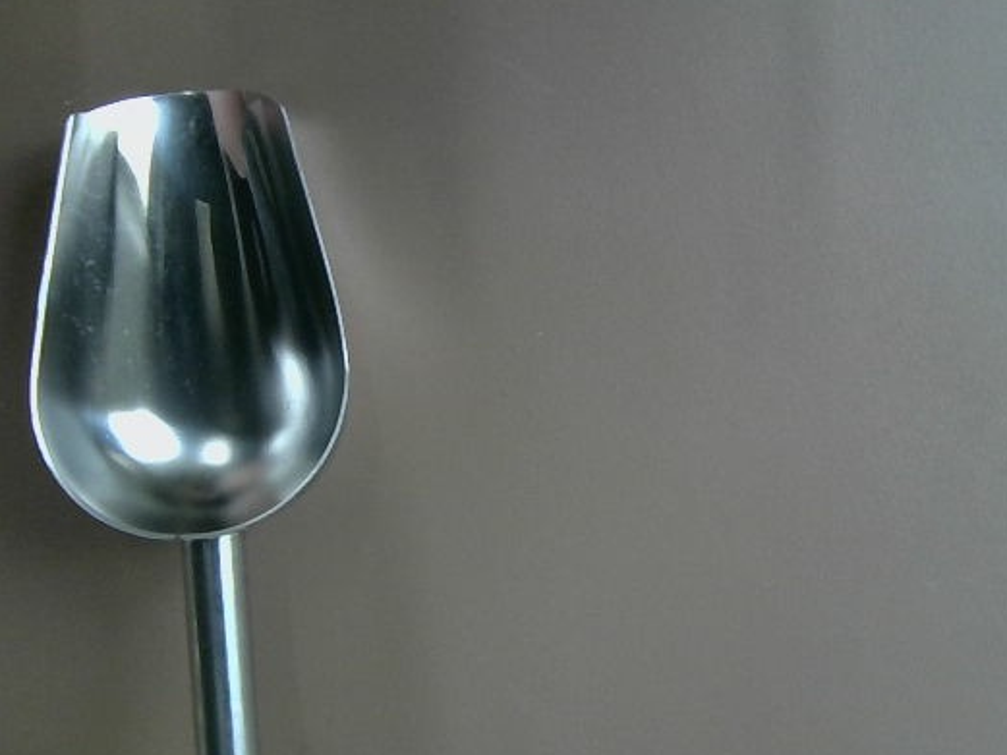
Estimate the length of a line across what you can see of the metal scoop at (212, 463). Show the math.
Actual size ≈ 8.4 cm
Edges: (39, 445), (313, 474)
Apparent size = sqrt((313 - 39)^2 + (474 - 445)^2) = 276 px
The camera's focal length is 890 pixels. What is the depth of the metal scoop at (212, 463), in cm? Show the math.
Distance = focal length * actual size / apparent size = 890 * 8.4 / 276 = 27.1 cm
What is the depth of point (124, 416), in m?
0.291
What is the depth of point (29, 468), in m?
0.319
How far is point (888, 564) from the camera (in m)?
0.337
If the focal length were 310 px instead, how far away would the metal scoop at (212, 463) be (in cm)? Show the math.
Distance = focal length * actual size / apparent size = 310 * 8.4 / 276 = 9.4 cm
